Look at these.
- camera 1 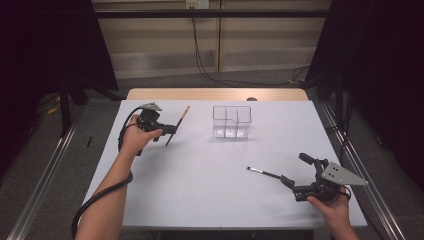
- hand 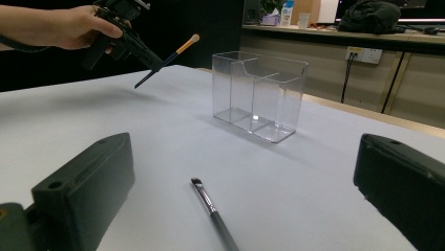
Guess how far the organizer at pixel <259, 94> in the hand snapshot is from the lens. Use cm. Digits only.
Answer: 29.3
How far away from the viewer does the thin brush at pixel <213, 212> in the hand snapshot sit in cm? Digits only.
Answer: 19.1
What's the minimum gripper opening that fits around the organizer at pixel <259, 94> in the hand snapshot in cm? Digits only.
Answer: 13.2
